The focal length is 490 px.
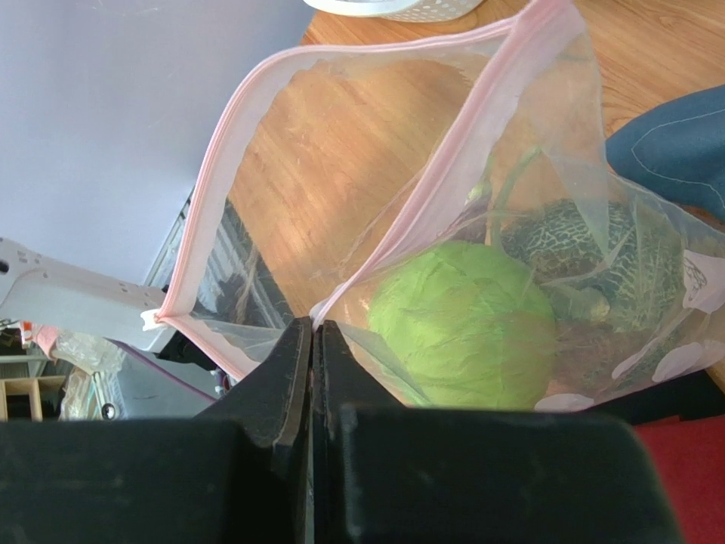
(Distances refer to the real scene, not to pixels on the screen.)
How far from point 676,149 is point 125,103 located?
0.642 meters

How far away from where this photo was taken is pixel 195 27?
0.623 m

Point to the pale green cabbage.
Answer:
[464,323]

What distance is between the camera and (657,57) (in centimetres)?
37.4

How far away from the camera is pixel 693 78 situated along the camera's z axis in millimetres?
359

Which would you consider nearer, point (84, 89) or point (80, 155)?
point (84, 89)

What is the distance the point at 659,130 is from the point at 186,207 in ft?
2.310

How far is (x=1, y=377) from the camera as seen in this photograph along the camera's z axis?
3655 millimetres

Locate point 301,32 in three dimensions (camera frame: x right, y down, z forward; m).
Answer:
(-0.090, -0.348, 0.698)

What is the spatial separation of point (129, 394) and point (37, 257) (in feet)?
1.942

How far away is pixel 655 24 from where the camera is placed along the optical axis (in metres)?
0.377

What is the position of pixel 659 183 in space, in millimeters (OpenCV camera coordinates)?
(172, -52, 302)

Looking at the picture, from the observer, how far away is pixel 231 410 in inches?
3.07

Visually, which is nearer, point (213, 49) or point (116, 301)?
point (116, 301)

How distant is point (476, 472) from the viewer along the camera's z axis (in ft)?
0.106

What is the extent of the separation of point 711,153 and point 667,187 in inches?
1.32

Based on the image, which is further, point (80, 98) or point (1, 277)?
point (80, 98)

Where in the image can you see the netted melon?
(582, 255)

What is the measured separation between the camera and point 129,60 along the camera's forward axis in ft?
1.993
